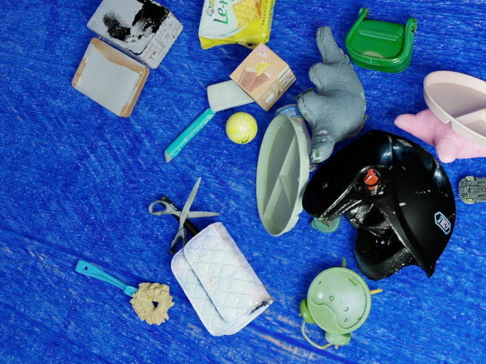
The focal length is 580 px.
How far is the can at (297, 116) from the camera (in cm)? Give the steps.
Edge pixels: (283, 106), (319, 165)
Real size parallel to the image plane ≈ 13.9 cm
Apparent size = √((319 - 283)² + (165 - 106)²) = 69 px
Distance from the camera = focal length × real size / apparent size = 580 × 13.9 / 69 = 116.8 cm
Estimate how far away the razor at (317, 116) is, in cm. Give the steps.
Edge pixels: (320, 84), (320, 156)
Real size parallel to the image plane ≈ 14.6 cm
Apparent size = 156 - 84 = 72 px
Distance from the camera = focal length × real size / apparent size = 580 × 14.6 / 72 = 117.6 cm
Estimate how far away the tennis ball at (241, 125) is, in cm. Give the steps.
Edge pixels: (241, 111), (241, 144)
Real size parallel to the image plane ≈ 6.7 cm
Apparent size = 144 - 111 = 33 px
Distance from the camera = focal length × real size / apparent size = 580 × 6.7 / 33 = 117.8 cm
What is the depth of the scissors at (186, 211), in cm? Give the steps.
Edge pixels: (148, 208), (201, 179)
Real size parallel to the image plane ≈ 12.4 cm
Apparent size = √((201 - 148)² + (208 - 179)²) = 60 px
Distance from the camera = focal length × real size / apparent size = 580 × 12.4 / 60 = 119.9 cm
